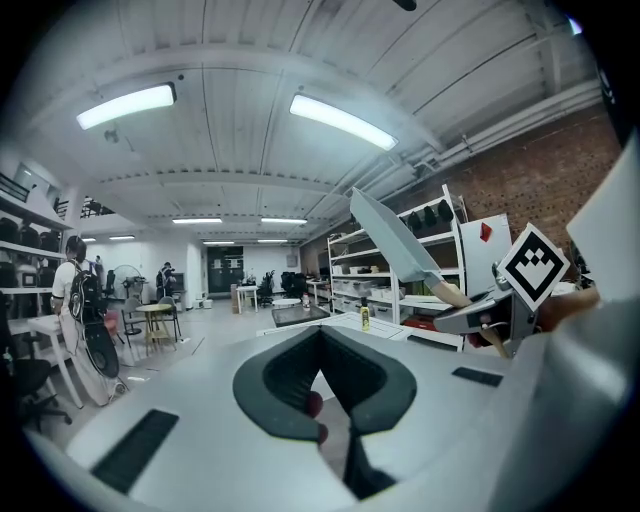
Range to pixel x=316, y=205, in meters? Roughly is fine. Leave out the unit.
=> 3.73
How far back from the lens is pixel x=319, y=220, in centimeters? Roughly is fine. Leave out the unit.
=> 511
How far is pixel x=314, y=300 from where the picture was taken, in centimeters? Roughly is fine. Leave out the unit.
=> 565
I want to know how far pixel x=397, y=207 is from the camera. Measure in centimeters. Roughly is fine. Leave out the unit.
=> 279
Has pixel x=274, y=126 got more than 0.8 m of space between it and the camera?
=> Yes.
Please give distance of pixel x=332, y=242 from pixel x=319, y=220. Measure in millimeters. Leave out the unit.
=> 1559
